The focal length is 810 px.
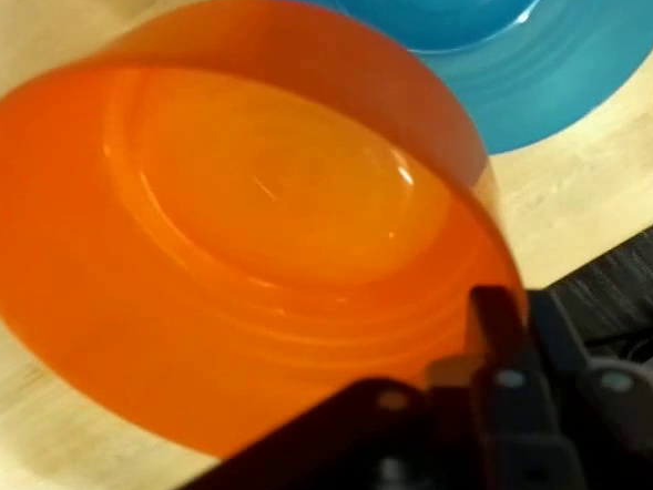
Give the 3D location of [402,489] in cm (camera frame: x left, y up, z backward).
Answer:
(-1.1, -3.6, -11.9)

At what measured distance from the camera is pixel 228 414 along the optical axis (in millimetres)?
205

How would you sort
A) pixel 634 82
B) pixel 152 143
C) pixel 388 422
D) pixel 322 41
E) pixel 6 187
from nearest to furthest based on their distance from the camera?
pixel 388 422 → pixel 322 41 → pixel 6 187 → pixel 152 143 → pixel 634 82

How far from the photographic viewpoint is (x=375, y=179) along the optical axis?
7.63 inches

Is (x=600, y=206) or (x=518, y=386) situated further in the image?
(x=600, y=206)

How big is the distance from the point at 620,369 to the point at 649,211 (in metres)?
0.214

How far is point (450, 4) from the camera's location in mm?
269

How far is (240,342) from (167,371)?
20 mm

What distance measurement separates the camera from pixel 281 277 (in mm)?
215

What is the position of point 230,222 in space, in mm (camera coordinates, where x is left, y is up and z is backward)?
(24, 6, -207)

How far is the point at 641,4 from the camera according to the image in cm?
25.8

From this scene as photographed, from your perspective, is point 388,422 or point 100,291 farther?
point 100,291

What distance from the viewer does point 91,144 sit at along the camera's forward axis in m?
0.188

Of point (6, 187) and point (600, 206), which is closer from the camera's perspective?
point (6, 187)

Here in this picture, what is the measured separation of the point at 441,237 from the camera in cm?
19.8

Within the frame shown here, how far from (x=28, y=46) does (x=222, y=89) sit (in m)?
0.107

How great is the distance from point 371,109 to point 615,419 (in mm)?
61

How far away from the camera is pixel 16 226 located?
18.0cm

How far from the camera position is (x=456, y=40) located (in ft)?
0.898

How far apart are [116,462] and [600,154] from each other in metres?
0.237

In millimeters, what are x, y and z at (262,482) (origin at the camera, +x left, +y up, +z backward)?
(8, -29, -99)

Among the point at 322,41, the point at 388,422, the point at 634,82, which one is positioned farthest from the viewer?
the point at 634,82
